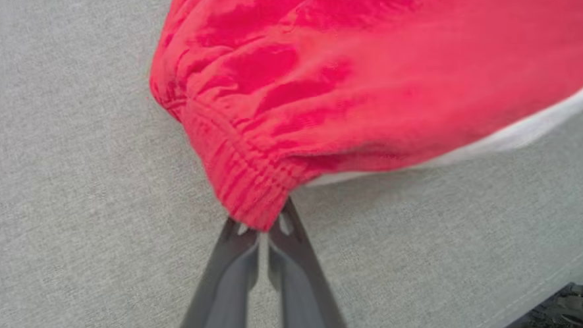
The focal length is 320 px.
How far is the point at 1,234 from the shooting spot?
0.183 m

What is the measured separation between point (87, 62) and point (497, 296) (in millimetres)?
335

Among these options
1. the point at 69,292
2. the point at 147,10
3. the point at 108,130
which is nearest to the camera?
the point at 69,292

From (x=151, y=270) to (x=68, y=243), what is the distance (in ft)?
0.187

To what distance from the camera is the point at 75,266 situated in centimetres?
18.3

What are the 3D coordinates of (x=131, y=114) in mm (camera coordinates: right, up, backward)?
(-114, 35, -219)

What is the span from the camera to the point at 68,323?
6.83 inches

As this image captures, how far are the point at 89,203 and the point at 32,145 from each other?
0.064 metres

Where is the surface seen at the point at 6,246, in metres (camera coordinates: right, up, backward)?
(-0.182, -0.053, -0.181)

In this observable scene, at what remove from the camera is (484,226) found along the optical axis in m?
0.230

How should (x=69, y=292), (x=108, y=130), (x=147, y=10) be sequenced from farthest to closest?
1. (x=147, y=10)
2. (x=108, y=130)
3. (x=69, y=292)

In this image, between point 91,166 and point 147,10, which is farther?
point 147,10

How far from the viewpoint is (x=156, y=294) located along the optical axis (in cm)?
18.6

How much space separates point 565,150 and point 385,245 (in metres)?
0.159

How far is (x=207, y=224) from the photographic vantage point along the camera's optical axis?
20.1cm

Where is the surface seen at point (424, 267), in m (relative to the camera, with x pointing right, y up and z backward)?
(0.086, -0.067, -0.216)

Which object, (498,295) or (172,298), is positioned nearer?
(172,298)

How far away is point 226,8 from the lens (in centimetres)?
19.8

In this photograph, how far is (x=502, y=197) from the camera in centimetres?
23.7

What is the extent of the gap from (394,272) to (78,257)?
0.659 ft

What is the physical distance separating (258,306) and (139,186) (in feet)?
0.356

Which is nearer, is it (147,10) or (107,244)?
(107,244)

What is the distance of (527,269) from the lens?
0.230 m
